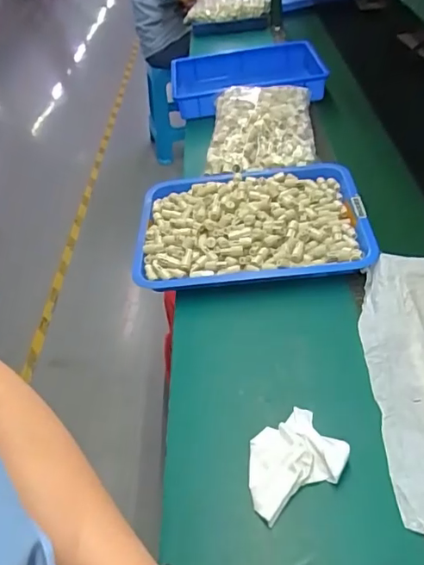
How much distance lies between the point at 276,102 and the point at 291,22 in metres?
1.264

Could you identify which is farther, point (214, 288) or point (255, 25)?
point (255, 25)

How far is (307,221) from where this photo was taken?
972 millimetres

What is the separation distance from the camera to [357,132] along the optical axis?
138.9cm

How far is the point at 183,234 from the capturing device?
943 mm

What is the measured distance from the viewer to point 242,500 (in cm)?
61.7

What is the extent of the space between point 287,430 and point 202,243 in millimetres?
394

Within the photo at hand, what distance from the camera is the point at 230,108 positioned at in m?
1.207

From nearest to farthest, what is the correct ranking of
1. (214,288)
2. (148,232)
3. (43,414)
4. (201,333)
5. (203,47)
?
(43,414) → (201,333) → (214,288) → (148,232) → (203,47)

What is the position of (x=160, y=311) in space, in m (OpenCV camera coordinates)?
(-0.201, 0.113, 1.974)

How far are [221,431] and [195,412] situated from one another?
0.167 feet

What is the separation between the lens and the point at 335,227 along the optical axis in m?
0.950

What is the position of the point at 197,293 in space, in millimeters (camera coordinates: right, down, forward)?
(-25, 19, 888)

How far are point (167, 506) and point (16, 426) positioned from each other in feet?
1.199

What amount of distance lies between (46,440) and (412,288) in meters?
0.654

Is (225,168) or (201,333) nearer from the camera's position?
(201,333)

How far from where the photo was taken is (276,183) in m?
1.044

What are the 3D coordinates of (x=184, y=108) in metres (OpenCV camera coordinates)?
(-0.081, -0.517, 1.483)

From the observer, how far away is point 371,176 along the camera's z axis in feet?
4.285

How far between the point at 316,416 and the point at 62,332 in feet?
5.155

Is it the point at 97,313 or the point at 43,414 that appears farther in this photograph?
the point at 97,313

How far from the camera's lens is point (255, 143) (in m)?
1.128

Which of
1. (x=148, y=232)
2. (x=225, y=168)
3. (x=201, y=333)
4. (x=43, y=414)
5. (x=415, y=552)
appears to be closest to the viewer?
(x=43, y=414)
